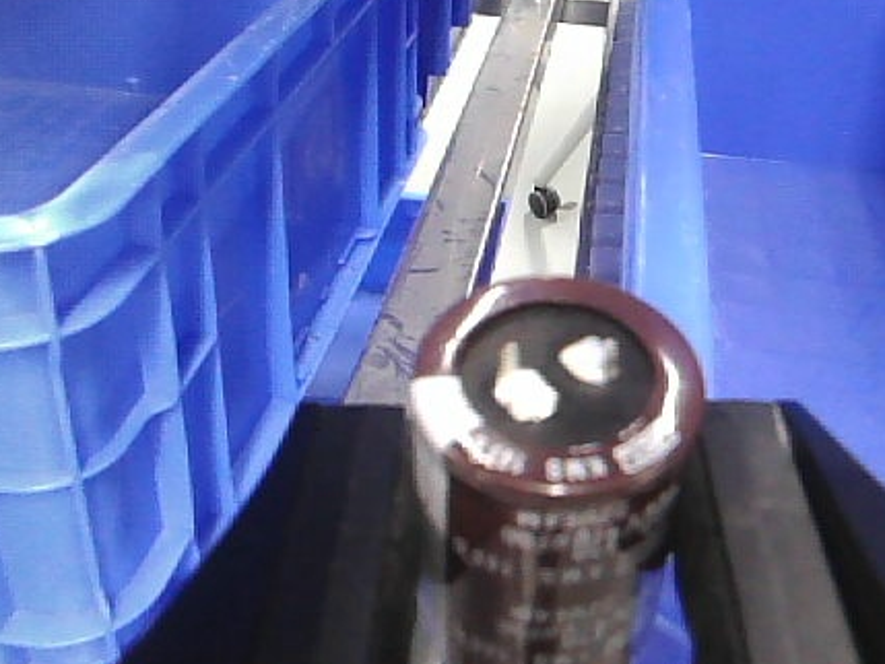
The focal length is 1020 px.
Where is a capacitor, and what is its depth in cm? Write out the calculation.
Pixel: (558, 460)
Edge pixels: (413, 452), (668, 526)
Apparent size = √((668 − 413)² + (526 − 452)²) = 266 px
Real size ≈ 2.5 cm
Depth = focal length × real size / apparent size = 1020 × 2.5 / 266 = 9.6 cm
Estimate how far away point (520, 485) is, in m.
0.089
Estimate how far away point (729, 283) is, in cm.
50.7
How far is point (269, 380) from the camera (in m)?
0.391
